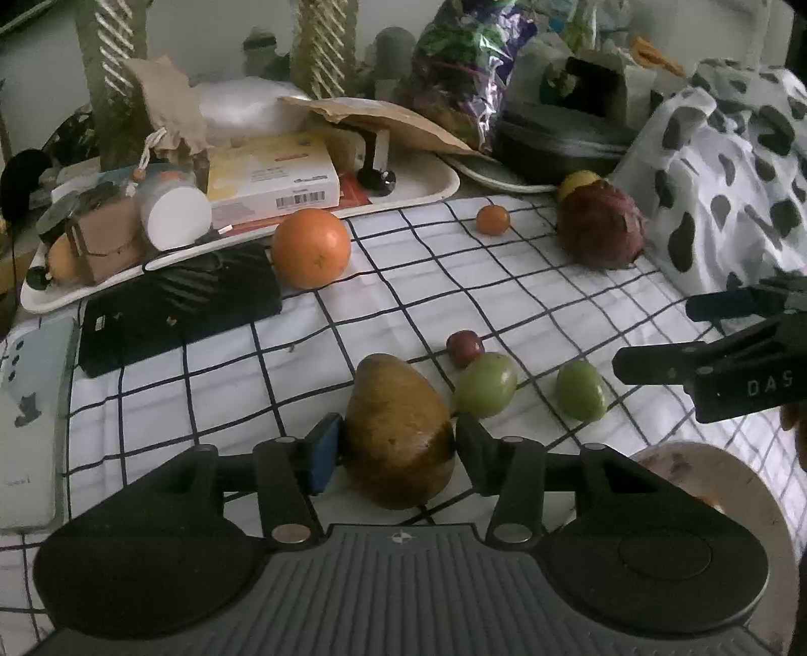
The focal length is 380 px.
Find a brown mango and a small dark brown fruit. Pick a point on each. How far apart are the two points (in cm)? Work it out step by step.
Brown mango: at (399, 433), depth ≈ 11.8 cm
Small dark brown fruit: at (463, 344), depth ≈ 18.7 cm
Difference across the image ≈ 4.2 cm
Depth difference = 18.7 - 11.8 = 6.9 cm
Total distance = √(difference across the image² + depth difference²) = √(4.2² + 6.9²) = 8.1 cm
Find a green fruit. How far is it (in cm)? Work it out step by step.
Location: (485, 388)
Opposite edges: (461, 376), (513, 394)
Size in pixels = √((513 - 461)² + (394 - 376)²) = 55 px
Real size ≈ 2.6 cm
Depth = focal length · real size / size in pixels = 380 · 2.6 / 55 = 18.0 cm
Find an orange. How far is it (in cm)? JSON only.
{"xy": [309, 242], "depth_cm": 19.6}
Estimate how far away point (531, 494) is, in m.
0.072
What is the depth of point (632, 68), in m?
0.325
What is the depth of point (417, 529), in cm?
6.3
